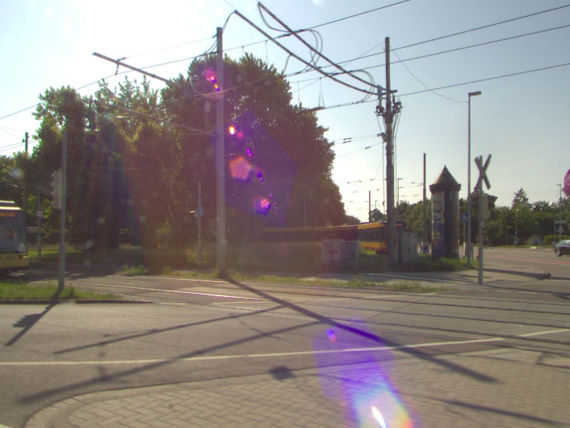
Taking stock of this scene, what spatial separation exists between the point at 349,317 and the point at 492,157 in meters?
9.85

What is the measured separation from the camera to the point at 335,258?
22668 mm

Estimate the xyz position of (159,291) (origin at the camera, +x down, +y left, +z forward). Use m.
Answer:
(2.31, 3.87, 13.64)

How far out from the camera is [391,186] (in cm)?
2124

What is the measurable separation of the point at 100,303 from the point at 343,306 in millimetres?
6051

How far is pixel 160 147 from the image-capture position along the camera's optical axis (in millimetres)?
37037

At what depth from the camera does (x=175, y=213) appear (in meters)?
58.9

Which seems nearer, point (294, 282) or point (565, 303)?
point (565, 303)

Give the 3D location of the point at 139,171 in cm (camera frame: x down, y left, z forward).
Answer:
(-344, 1242, 3824)

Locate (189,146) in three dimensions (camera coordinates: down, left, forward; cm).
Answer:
(-641, 951, 4466)

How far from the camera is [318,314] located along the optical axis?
9490mm

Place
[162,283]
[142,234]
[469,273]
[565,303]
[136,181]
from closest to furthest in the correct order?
1. [565,303]
2. [162,283]
3. [469,273]
4. [136,181]
5. [142,234]

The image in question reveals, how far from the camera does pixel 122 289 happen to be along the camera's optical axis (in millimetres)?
14315

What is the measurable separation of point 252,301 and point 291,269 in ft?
31.6

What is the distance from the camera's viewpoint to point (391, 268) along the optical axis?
67.1 feet

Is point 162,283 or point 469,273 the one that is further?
point 469,273

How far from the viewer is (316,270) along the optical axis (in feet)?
66.8

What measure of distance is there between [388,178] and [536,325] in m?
13.6

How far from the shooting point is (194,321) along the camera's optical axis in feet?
28.2

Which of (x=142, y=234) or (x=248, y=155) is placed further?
(x=142, y=234)

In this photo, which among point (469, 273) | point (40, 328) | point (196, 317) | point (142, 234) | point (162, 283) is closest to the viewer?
point (40, 328)

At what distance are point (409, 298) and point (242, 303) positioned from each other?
450 centimetres

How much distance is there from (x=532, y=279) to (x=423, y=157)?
782 inches
